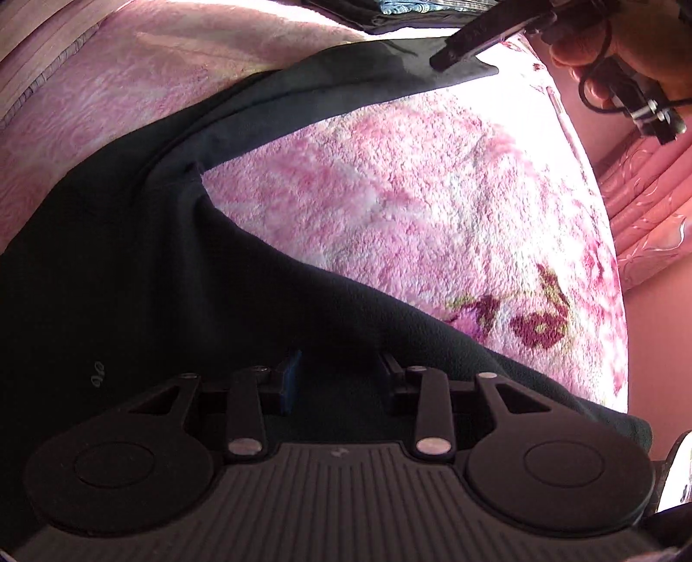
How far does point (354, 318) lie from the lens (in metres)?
0.16

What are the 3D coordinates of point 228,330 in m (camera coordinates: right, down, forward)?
(-0.062, 0.026, 0.168)

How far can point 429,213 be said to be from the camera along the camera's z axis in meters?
0.23

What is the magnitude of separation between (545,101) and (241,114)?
0.40 m

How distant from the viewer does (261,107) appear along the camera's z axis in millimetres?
241

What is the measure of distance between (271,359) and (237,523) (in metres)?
0.12

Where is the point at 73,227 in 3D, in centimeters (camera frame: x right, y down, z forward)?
(-20.3, -4.2, 17.9)

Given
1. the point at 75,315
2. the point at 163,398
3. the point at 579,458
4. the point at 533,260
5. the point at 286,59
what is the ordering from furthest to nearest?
the point at 286,59, the point at 533,260, the point at 75,315, the point at 163,398, the point at 579,458

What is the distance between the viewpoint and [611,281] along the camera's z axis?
0.24 meters

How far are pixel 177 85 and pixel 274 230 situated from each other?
0.25 m

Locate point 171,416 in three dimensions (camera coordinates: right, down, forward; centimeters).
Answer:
(-4.3, 3.3, 6.8)

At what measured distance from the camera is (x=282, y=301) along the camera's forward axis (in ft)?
0.55

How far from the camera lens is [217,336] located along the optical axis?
0.544 ft

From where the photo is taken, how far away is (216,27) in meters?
0.35

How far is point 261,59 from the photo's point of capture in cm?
31.1

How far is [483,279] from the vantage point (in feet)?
0.70

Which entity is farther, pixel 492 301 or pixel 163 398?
pixel 492 301

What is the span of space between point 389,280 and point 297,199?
8.7 centimetres

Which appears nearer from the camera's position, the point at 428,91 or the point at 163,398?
the point at 163,398

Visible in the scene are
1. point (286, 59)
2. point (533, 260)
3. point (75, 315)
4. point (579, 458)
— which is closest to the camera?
point (579, 458)

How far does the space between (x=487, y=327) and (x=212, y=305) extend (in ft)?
0.57

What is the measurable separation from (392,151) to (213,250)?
16.3 centimetres

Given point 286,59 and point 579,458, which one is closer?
point 579,458
